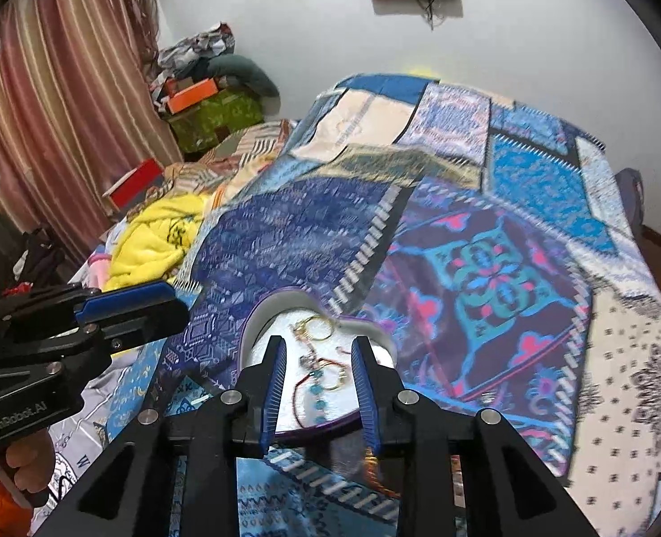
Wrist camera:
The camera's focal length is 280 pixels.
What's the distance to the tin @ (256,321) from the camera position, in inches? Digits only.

7.2

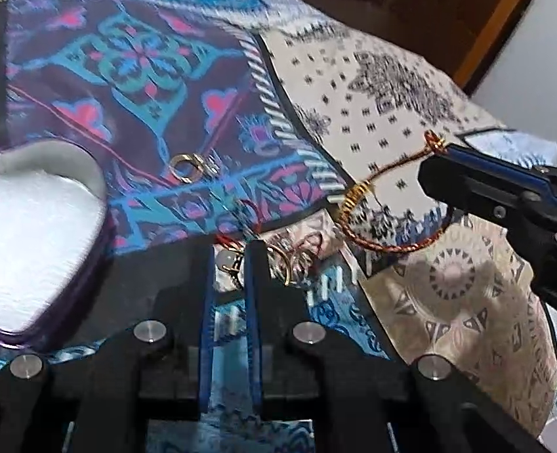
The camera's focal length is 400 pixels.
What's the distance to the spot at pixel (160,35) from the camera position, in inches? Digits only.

10.4

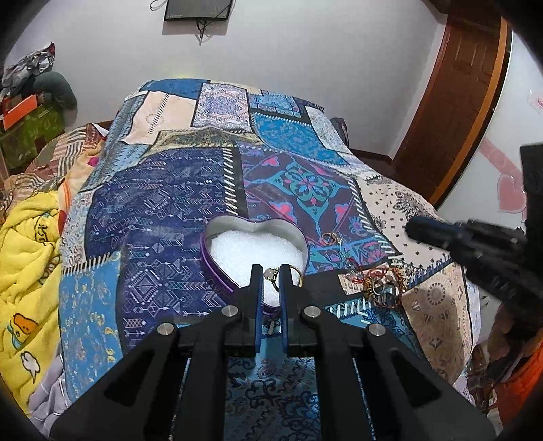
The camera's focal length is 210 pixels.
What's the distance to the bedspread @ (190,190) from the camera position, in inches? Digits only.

9.6

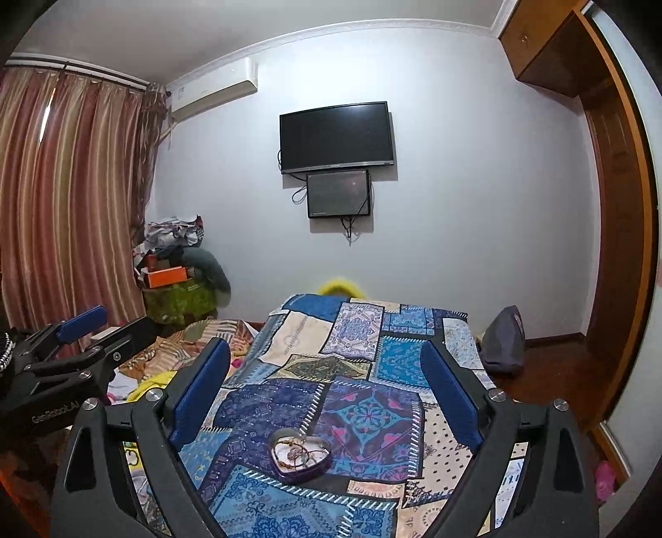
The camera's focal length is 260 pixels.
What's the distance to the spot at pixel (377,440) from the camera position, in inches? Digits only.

14.7

